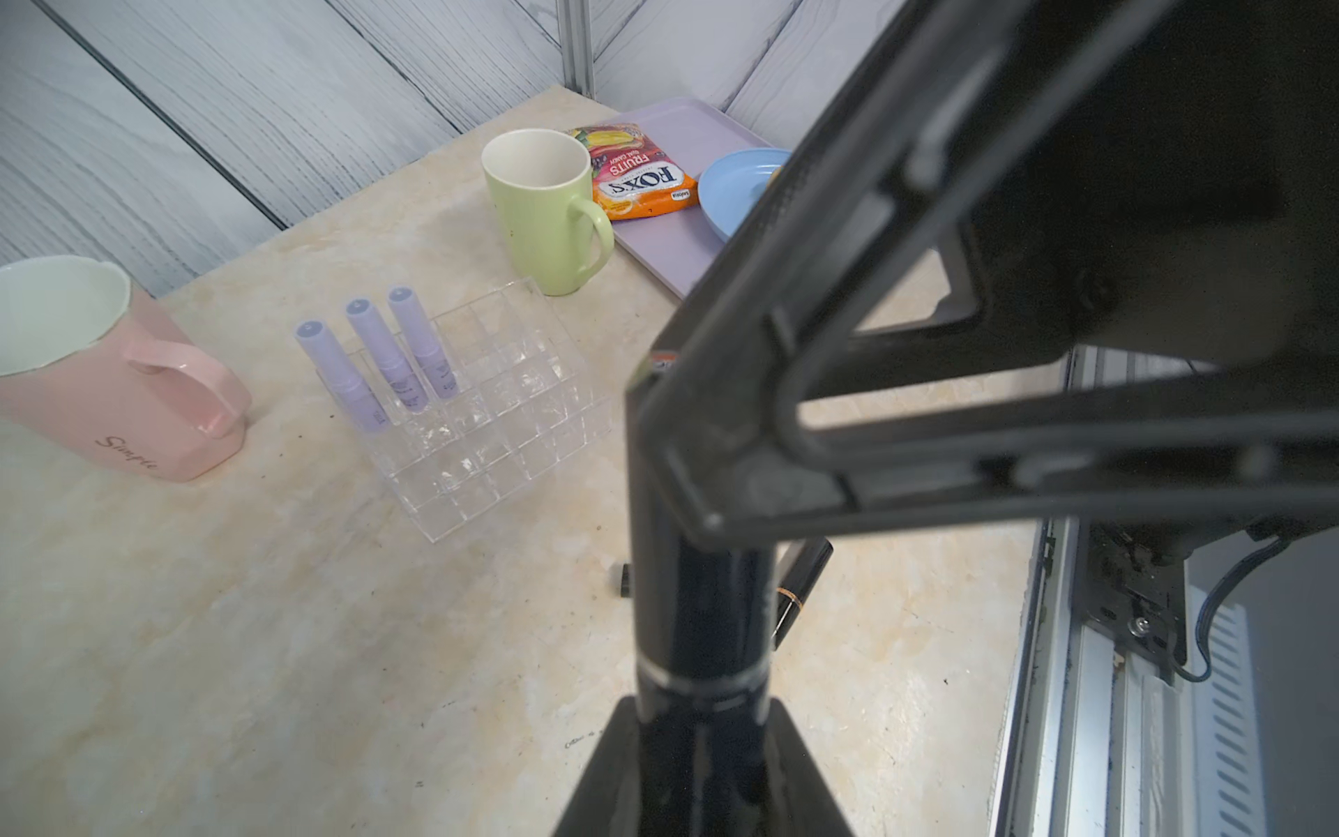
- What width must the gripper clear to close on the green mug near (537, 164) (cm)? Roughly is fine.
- 7 cm.
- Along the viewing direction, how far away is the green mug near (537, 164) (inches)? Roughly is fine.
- 16 in.
